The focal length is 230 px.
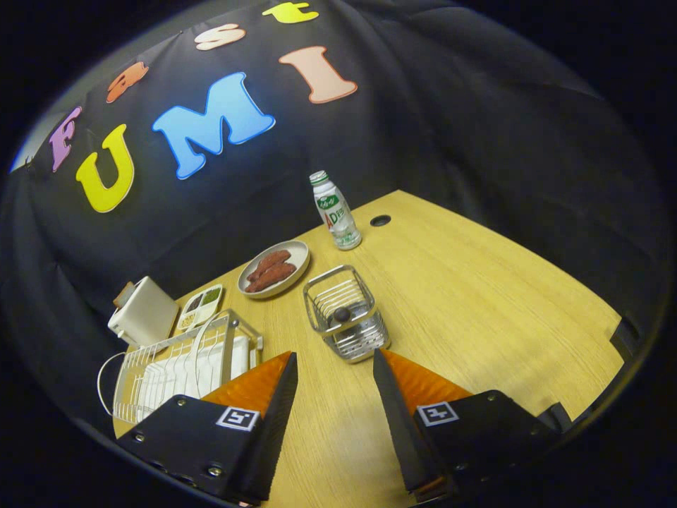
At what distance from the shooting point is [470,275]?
0.312 meters

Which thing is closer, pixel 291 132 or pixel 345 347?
pixel 345 347

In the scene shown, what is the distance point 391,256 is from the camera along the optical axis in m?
0.449

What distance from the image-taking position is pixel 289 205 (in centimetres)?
68.1

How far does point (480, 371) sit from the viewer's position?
0.577 ft

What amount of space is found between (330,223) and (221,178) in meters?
0.388

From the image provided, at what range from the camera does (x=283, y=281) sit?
463 millimetres

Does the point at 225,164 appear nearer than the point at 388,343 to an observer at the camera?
No

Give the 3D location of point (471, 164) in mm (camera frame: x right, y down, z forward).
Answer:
(433, -340, 613)

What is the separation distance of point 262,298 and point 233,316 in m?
0.165

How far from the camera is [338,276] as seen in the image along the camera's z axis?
0.444 meters

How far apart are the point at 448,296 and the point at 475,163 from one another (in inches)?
22.71

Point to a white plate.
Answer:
[202,350]

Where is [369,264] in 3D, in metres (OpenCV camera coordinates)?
(0.062, 0.025, 0.453)

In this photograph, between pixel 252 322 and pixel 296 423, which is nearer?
pixel 296 423

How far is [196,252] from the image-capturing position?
25.87 inches

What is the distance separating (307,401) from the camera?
22.5cm

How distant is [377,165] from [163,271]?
839mm
